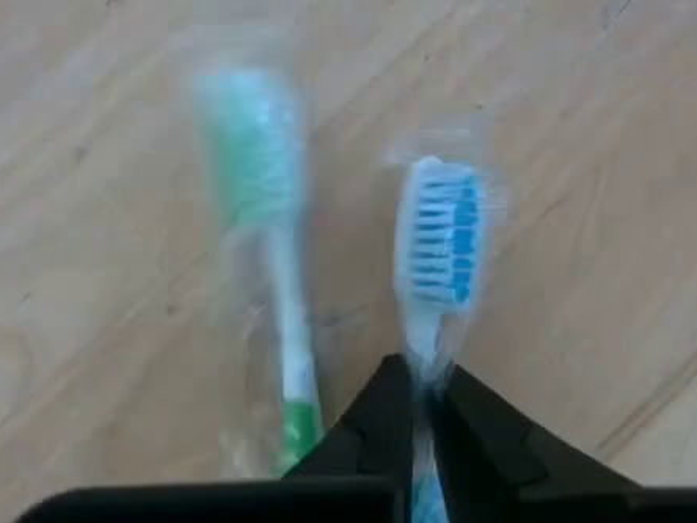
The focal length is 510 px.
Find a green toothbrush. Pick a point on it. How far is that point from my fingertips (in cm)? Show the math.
Where the fingertips would meet: pixel (420, 376), depth ≈ 11.0 cm
Green toothbrush: pixel (245, 99), depth ≈ 9.3 cm
Forward = object depth - fingertip depth = 9.3 - 11.0 = -1.7 cm
Right of the fingertips ≈ -3.3 cm
Down from the fingertips ≈ -5.3 cm
Distance = √(forward² + right² + down²) = √((-1.7)² + (-3.3)² + (-5.3)²) = 6.5 cm
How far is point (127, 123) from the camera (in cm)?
9.2
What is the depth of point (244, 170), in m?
0.092
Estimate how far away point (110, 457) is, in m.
0.096
